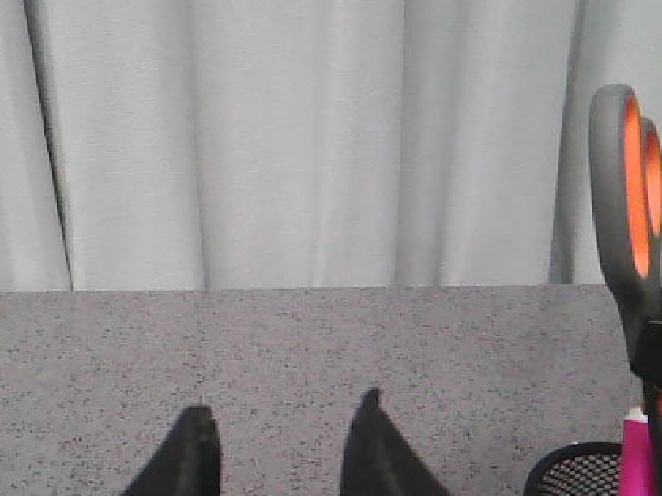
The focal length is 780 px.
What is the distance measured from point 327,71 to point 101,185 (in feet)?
0.618

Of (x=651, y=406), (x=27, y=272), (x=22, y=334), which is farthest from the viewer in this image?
(x=27, y=272)

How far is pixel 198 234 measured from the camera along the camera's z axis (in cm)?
62.4

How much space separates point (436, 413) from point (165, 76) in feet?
0.980

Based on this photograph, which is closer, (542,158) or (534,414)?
(534,414)

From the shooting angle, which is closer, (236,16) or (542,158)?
(236,16)

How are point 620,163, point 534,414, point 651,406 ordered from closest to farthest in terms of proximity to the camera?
1. point 620,163
2. point 651,406
3. point 534,414

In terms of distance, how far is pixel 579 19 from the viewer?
0.613 metres

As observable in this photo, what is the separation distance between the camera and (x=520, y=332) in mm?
603

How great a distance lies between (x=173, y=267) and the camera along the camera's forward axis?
2.033ft

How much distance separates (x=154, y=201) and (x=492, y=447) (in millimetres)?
301

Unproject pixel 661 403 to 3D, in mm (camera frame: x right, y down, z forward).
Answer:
(120, 56, 294)

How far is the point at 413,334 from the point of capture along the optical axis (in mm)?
590

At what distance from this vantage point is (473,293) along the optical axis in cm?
65.4

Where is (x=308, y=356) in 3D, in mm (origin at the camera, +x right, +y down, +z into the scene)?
(-16, 77, 554)

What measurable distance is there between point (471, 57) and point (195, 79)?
20.8 centimetres

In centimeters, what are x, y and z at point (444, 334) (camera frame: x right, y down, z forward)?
(8.5, 6.5, 59.3)

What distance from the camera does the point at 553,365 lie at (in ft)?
1.856

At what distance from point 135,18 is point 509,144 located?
0.975 ft

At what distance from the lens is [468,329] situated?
1.976ft

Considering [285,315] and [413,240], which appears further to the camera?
[413,240]

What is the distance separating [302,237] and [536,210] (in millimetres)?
193

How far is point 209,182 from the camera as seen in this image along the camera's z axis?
0.627 meters
